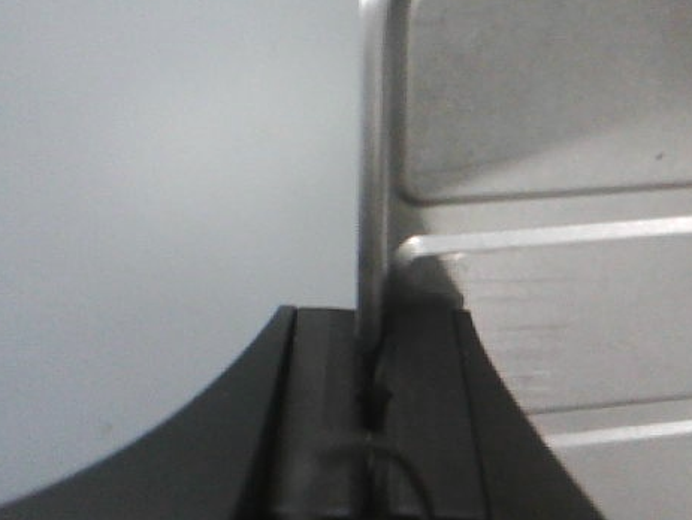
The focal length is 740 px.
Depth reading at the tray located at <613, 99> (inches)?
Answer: It's roughly 4.8 inches from the lens.
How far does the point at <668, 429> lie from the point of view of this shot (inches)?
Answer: Approximately 6.1 inches.
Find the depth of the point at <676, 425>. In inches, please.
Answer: It's about 6.1 inches away.
